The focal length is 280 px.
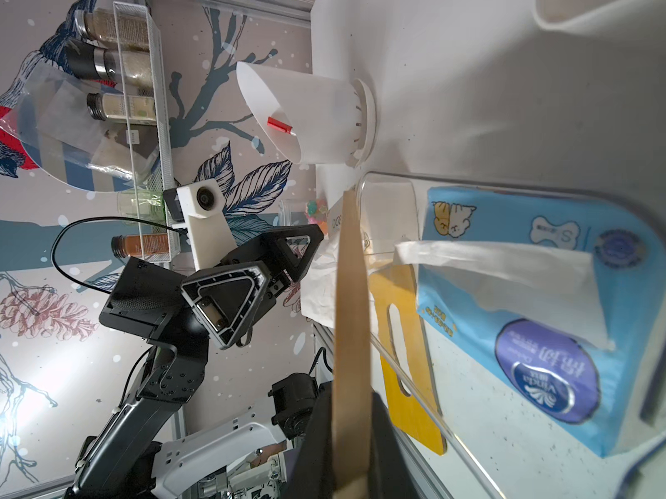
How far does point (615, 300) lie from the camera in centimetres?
10.3

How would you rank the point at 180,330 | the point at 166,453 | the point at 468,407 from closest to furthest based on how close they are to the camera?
1. the point at 468,407
2. the point at 180,330
3. the point at 166,453

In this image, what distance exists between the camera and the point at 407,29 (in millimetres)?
314

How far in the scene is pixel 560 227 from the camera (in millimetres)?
121

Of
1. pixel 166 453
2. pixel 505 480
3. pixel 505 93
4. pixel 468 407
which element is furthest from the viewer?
pixel 166 453

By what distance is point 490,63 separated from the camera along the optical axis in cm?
21.5

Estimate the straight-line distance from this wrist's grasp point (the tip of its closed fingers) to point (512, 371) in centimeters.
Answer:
10.4

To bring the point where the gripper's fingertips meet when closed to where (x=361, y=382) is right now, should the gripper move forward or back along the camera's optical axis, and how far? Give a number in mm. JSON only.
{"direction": "back", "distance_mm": 28}

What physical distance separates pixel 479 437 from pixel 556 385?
0.562ft

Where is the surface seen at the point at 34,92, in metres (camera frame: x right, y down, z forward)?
(-0.497, -0.244, 0.494)

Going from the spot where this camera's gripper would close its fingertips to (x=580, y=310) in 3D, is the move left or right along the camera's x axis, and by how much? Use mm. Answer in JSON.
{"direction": "right", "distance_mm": 99}

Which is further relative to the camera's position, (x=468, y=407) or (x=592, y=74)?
(x=468, y=407)

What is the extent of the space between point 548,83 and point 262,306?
0.285 meters

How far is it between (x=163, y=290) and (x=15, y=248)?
56.8cm

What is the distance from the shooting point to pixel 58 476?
27.25 inches

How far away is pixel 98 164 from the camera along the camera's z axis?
545 millimetres

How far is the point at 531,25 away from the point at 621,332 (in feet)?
0.631

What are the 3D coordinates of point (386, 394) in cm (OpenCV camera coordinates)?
(8.3, 20.4, 42.4)

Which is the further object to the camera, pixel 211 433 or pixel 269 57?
pixel 269 57

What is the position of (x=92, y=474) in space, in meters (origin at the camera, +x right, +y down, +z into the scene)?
(-0.298, 0.262, 0.370)

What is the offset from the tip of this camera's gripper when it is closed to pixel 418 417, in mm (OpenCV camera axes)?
(103, 147, 252)

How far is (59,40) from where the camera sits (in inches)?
22.70

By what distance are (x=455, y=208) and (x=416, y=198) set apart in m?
0.143

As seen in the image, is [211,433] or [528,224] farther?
[211,433]

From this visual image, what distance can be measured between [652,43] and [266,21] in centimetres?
76.7

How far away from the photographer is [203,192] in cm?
27.7

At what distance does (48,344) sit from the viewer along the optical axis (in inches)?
25.92
